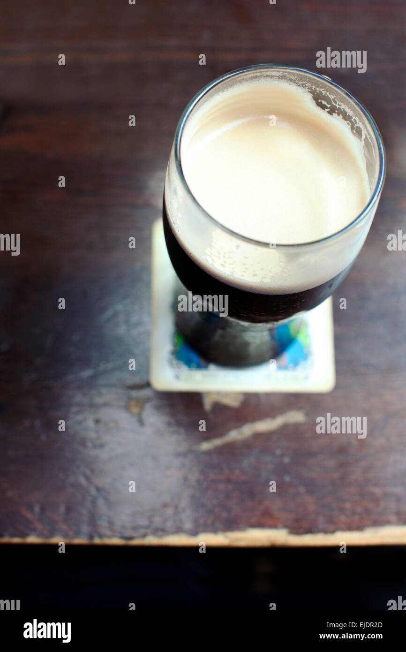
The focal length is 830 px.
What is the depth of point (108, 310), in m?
0.434
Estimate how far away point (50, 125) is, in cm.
44.6
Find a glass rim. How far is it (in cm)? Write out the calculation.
Pixel: (312, 75)
Endpoints: (178, 125), (383, 177)
Apparent size = √((383 - 178)² + (177 - 125)²) = 211 px
Real size ≈ 8.2 cm
Distance = focal length · real size / apparent size = 830 · 8.2 / 211 = 32.3 cm
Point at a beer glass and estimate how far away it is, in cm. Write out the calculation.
Pixel: (225, 246)
Endpoints: (215, 361), (322, 77)
Apparent size = √((322 - 215)² + (361 - 77)²) = 303 px
Real size ≈ 12.2 cm
Distance = focal length · real size / apparent size = 830 · 12.2 / 303 = 33.4 cm
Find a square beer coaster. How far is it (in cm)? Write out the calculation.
Pixel: (215, 377)
Endpoints: (152, 322), (334, 376)
Apparent size = √((334 - 152)² + (376 - 322)²) = 190 px
Real size ≈ 9.8 cm
Distance = focal length · real size / apparent size = 830 · 9.8 / 190 = 42.8 cm
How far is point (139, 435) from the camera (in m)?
0.423
